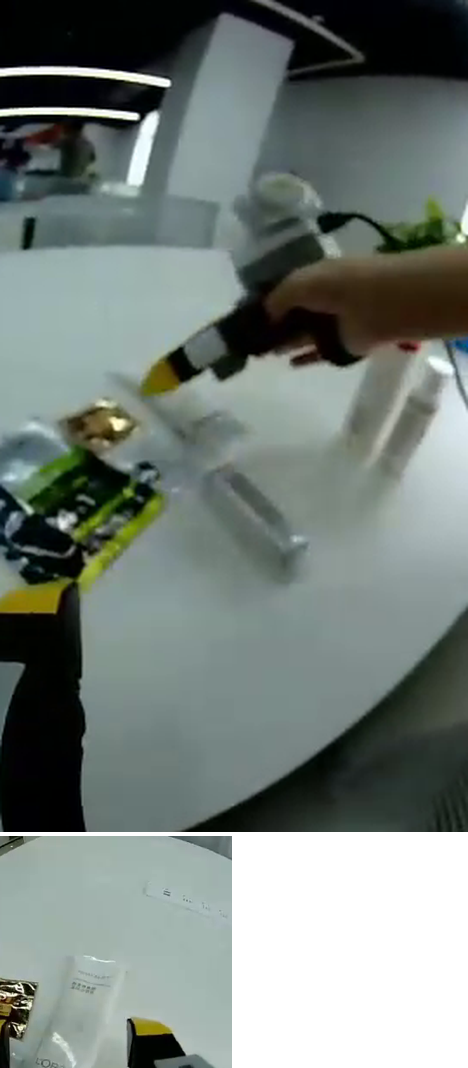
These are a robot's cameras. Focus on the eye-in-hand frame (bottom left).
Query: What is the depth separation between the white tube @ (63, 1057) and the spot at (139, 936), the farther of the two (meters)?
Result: around 0.109 metres
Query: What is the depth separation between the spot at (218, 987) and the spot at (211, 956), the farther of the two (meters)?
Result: around 0.032 metres
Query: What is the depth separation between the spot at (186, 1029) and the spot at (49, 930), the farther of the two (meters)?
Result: around 0.060 metres
